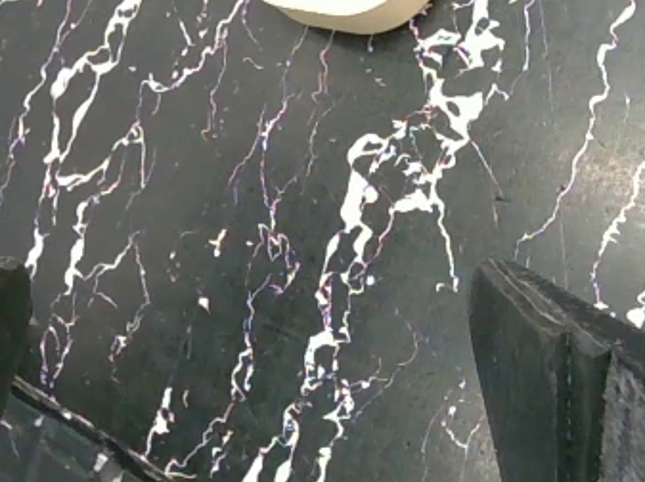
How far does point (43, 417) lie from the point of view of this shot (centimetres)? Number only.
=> 46.7
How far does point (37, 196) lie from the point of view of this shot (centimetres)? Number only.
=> 47.5
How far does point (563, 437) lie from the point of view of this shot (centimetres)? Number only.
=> 10.7
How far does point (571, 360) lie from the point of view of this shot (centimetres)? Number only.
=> 10.3
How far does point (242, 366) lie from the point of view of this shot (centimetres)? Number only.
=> 40.9
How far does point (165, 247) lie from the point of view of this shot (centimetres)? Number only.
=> 43.4
